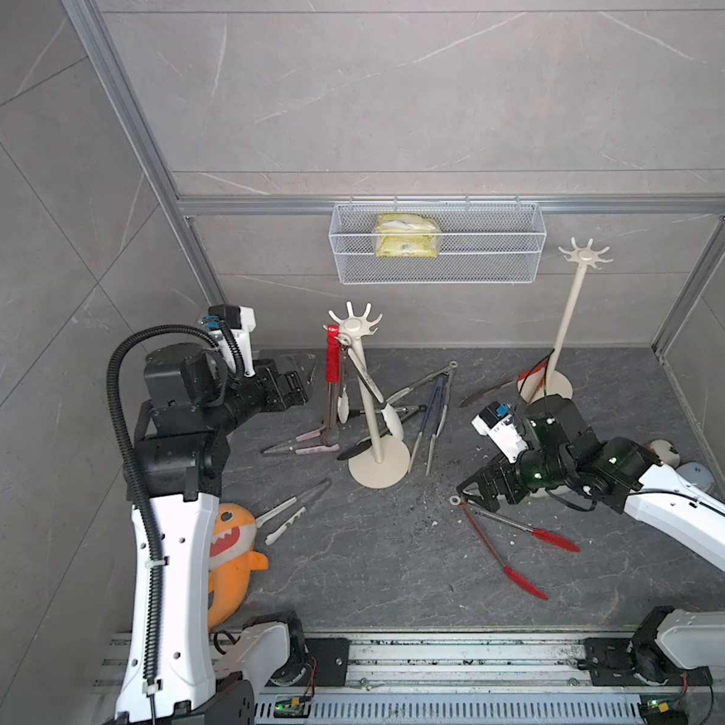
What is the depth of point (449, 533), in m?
0.901
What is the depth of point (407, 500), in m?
0.947
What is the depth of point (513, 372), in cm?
117.7
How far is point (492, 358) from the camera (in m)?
1.219
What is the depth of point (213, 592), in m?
0.796
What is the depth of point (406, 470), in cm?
98.7
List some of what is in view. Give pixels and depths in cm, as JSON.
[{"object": "red tipped steel tongs", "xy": [553, 539], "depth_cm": 90.9}, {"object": "steel tongs with ring", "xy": [452, 365], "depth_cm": 117.6}, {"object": "slim white tipped tongs", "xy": [261, 519], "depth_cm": 90.6}, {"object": "blue handled cream tongs", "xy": [442, 394], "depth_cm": 111.9}, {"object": "white wire mesh basket", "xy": [503, 246], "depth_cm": 90.6}]
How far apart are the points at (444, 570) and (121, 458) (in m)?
0.616
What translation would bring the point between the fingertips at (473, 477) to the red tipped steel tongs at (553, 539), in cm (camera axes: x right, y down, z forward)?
18.0, 16.1, 16.3
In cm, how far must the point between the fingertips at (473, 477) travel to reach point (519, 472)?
11.2
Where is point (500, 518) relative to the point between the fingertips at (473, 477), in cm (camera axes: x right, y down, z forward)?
7.2, 11.7, 16.2
